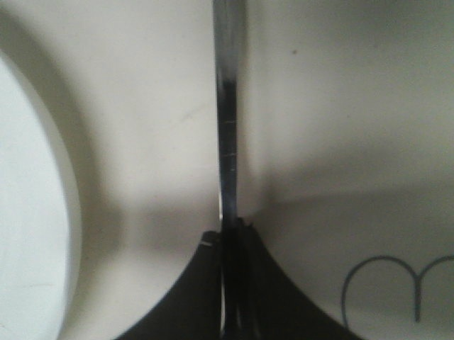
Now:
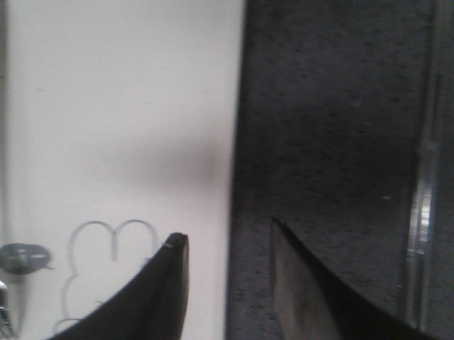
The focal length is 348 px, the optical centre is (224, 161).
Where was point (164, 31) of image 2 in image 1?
out of view
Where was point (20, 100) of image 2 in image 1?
[269, 70]
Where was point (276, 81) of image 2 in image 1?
out of view
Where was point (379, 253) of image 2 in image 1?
out of view
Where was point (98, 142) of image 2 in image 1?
[392, 127]
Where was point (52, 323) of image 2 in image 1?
out of view
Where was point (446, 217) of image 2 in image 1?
out of view
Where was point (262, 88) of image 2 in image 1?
out of view
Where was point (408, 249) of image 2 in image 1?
out of view
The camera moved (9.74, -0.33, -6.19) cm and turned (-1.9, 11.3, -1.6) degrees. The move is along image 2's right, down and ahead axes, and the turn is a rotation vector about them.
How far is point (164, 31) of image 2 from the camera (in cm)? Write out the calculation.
Match in image 1: out of view, so can't triangulate
Depth by eye ≈ 17.5 cm
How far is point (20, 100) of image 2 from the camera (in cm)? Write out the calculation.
Match in image 1: (269, 70)
Lens distortion: small
Corrected for the turn = (269, 70) rotated by (1.9, -11.3, 1.6) degrees = (203, 59)
Shift in x = 203 - 20 = 183 px
Pixels from centre = 203 - 224 = -21 px
Depth = (focal length * move right - pixels from centre * move ahead) / shift = (348 * 9.74 - (-21) * (-6.19)) / 183 = (3389.52 - 129.99) / 183 = 3259.53 / 183 = 17.8 cm
